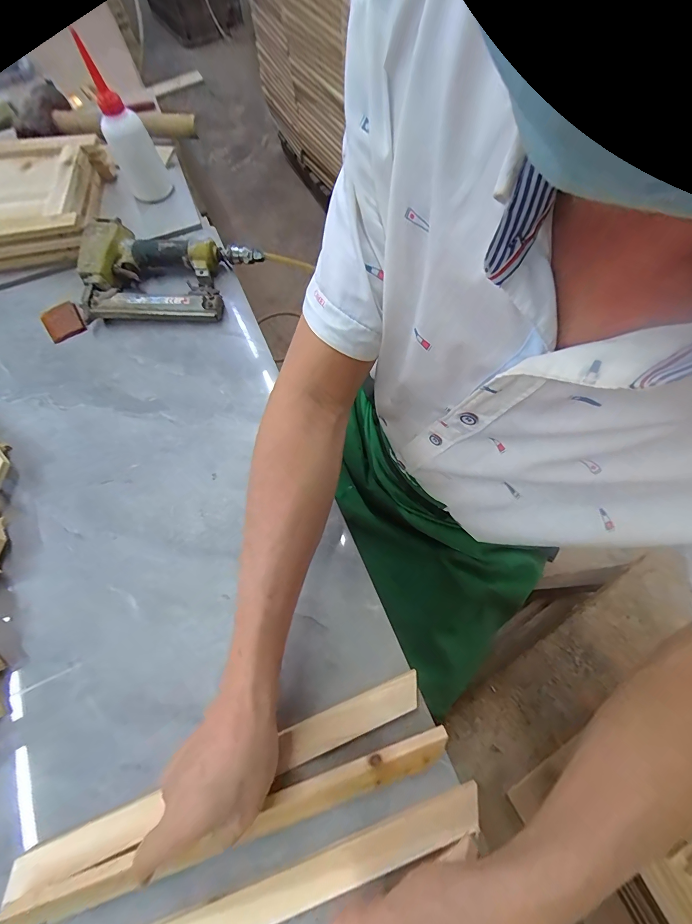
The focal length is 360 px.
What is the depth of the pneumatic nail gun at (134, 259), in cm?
48.5
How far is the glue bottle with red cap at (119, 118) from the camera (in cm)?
52.7
